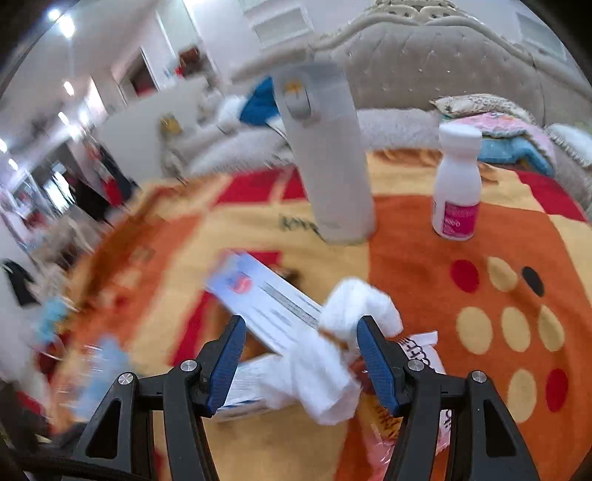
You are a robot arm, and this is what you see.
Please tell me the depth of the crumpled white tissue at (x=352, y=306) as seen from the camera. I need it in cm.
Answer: Roughly 11.7 centimeters.
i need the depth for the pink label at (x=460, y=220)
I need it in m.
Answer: 0.164 meters or so.
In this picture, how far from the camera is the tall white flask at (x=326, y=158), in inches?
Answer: Maybe 6.6 inches.
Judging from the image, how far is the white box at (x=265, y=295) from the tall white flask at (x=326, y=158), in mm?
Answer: Best guess: 118 millimeters.
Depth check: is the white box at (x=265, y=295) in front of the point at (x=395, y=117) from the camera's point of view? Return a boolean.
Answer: True
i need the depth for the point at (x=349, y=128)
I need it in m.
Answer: It's about 0.155 meters away.
